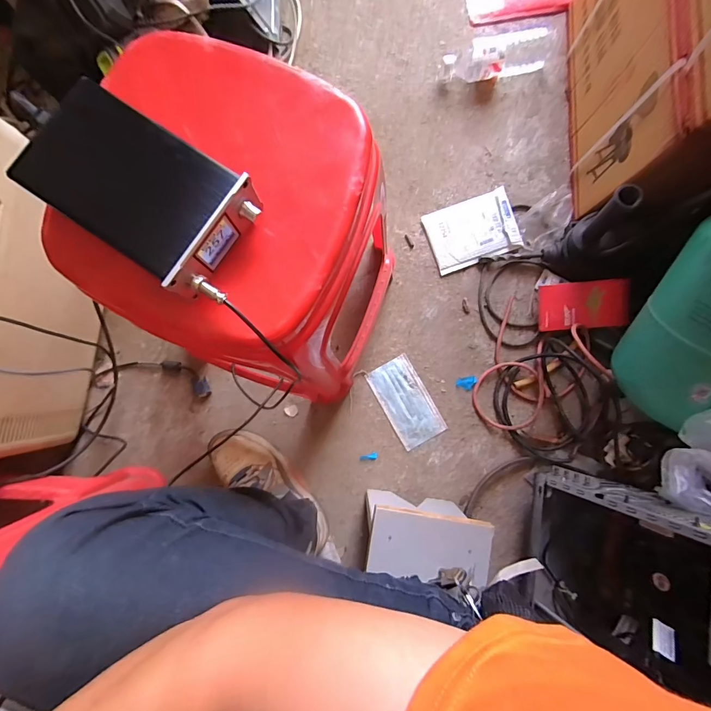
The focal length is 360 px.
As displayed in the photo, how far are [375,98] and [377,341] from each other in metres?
0.523

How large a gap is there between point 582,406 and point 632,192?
1.275ft

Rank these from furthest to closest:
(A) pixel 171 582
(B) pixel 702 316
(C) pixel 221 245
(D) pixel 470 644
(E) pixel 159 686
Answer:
(B) pixel 702 316 → (C) pixel 221 245 → (A) pixel 171 582 → (E) pixel 159 686 → (D) pixel 470 644

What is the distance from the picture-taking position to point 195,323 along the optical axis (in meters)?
0.312

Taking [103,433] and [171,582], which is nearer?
[171,582]

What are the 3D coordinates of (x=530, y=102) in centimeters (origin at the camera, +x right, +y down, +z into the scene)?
(37.8, -54.7, 78.7)

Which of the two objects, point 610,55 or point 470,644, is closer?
point 470,644

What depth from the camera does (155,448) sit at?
711 mm

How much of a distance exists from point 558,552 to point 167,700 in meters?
0.700

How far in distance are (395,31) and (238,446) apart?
0.933 m

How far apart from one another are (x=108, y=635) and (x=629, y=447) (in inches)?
29.87

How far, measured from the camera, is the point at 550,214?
29.62 inches

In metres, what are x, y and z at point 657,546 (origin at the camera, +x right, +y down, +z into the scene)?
(0.436, 0.276, 0.525)

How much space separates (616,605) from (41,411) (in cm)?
99.9

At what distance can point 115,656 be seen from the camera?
23.1 centimetres

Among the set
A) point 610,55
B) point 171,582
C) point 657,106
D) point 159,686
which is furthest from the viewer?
point 610,55

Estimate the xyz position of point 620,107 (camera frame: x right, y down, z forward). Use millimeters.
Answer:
(451, -421, 618)

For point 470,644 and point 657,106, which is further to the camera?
point 657,106

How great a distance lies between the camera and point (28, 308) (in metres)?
0.540

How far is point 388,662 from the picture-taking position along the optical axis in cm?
17.5

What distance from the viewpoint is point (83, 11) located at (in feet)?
1.769

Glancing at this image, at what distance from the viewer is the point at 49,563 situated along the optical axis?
0.235m

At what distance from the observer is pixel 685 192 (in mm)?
579
